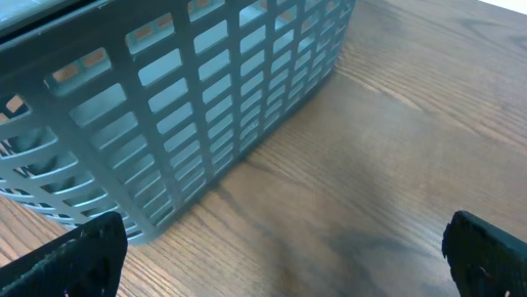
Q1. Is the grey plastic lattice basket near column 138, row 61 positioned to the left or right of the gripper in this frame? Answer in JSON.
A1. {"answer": "left"}

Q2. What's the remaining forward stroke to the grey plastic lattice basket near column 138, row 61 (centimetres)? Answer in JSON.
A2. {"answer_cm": 8.7}

